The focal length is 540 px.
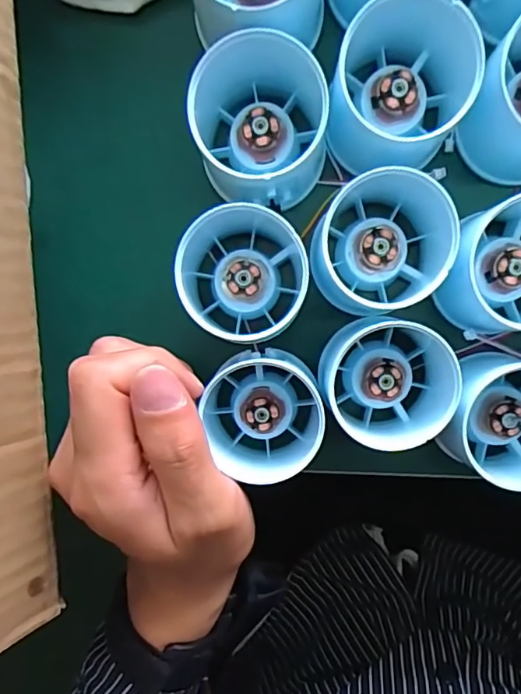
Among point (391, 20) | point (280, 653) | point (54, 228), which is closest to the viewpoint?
point (391, 20)

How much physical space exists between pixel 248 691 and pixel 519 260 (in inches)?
15.08

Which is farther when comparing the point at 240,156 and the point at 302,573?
the point at 302,573

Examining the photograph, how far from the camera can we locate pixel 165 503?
0.649ft

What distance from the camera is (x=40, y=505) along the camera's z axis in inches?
8.48

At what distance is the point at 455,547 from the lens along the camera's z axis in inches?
17.98

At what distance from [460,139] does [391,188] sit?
4.0 centimetres

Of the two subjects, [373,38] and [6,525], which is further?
[373,38]

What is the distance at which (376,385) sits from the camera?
23.0cm

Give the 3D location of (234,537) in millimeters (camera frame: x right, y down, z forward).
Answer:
(-10, 76, 207)

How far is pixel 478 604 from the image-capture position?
0.421 metres

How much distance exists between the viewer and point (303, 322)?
0.261 meters

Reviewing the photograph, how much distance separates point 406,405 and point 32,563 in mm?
178

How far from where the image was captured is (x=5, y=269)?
0.666 feet

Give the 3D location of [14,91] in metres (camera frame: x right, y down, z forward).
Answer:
(-0.090, -0.092, 0.212)

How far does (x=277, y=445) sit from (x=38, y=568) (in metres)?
0.120

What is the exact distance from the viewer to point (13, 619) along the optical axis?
20.1 cm

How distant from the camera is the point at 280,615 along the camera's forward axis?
0.421m

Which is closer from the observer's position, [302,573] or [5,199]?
[5,199]

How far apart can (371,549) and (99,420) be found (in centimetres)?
31.8

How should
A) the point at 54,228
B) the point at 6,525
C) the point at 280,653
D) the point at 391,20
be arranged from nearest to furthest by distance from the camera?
the point at 6,525 → the point at 391,20 → the point at 54,228 → the point at 280,653

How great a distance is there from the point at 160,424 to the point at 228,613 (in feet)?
0.498

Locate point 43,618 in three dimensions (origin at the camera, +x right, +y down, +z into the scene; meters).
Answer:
(-0.092, 0.114, 0.214)
